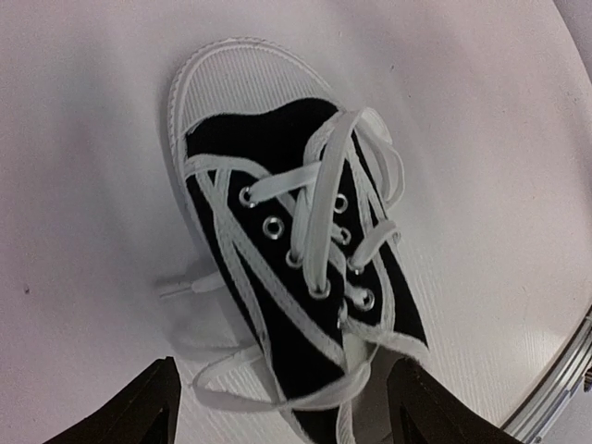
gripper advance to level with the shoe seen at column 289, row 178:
58 millimeters
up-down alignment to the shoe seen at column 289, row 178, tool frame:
47 millimeters up
